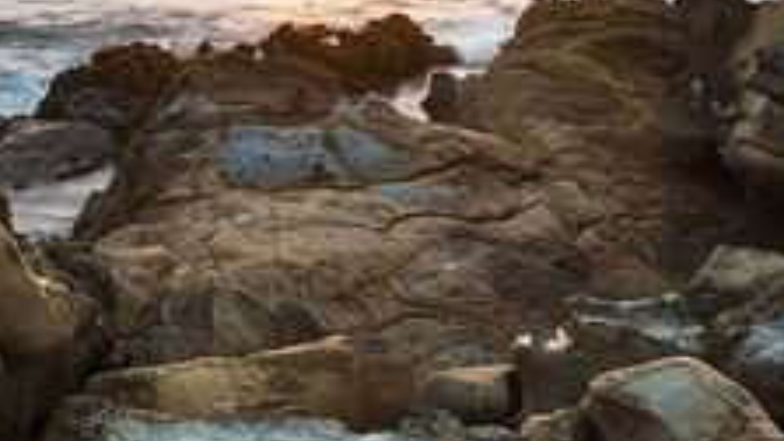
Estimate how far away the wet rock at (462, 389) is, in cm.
409.8
